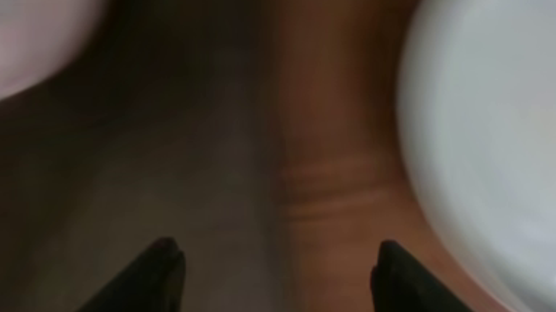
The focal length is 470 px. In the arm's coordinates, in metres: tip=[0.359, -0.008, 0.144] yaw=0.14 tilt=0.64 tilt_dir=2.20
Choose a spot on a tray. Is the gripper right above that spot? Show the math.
Tray: at (148, 106)
Spot straight below the gripper: (375, 196)
Gap right in the picture ~ -0.136 m
Gap up in the picture ~ 0.048 m
Picture right, in the arm's axes = (cos(yaw), sin(yaw)) = (cos(0.14), sin(0.14)) = (0.990, 0.140)
Picture up, in the arm's axes = (-sin(yaw), cos(yaw)) = (-0.140, 0.990)
Move = gap right * picture right + gap up * picture up = -0.136 * (0.990, 0.140) + 0.048 * (-0.140, 0.990) = (-0.141, 0.028) m
Target = tip + move = (0.359, -0.008) + (-0.141, 0.028) = (0.218, 0.020) m
Length of the move = sqrt((-0.141)**2 + 0.028**2) = 0.144 m
Lined up (within 0.02 m)? 0.144 >= 0.02, so no
